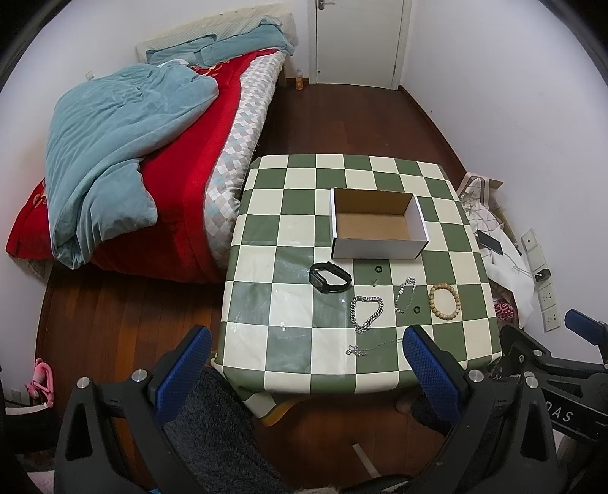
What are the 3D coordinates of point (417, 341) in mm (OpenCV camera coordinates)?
(50, 38, 92)

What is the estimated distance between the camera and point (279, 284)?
1.386 feet

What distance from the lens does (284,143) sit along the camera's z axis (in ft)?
4.377

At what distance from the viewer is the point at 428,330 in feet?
1.223

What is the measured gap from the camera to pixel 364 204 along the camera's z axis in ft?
1.576

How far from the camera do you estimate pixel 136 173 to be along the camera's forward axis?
43.1cm

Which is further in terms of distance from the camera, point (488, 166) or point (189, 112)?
point (488, 166)

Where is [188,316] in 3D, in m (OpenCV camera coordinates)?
(-0.469, 0.234, 0.828)

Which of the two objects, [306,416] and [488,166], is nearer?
[306,416]

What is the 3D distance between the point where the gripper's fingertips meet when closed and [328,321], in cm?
27.1

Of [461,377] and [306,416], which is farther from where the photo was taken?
[306,416]

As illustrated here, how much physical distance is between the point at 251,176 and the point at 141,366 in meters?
0.873

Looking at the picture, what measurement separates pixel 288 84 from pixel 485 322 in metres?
2.457

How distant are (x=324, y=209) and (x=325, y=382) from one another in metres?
0.348

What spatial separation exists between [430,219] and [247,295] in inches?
17.23

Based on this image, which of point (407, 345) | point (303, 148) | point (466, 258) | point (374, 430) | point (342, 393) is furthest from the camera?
point (303, 148)

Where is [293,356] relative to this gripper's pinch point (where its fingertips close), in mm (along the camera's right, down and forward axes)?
(-20, 128, 230)

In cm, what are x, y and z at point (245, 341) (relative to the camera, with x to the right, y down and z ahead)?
(-10.4, 14.4, 37.2)

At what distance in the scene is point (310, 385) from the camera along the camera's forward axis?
33.7cm

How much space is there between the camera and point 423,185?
544mm

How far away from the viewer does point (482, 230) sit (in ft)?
2.504

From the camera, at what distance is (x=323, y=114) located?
1521 mm

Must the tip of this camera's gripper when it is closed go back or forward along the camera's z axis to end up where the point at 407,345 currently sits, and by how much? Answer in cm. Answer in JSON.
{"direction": "back", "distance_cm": 2.8}

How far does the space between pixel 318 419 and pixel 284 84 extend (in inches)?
101.24

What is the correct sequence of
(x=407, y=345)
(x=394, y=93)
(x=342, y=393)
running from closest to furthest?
(x=407, y=345) < (x=342, y=393) < (x=394, y=93)

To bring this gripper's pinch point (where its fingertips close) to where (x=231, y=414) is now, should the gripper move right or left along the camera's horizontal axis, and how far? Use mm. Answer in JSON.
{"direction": "left", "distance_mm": 114}

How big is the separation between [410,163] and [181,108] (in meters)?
0.762
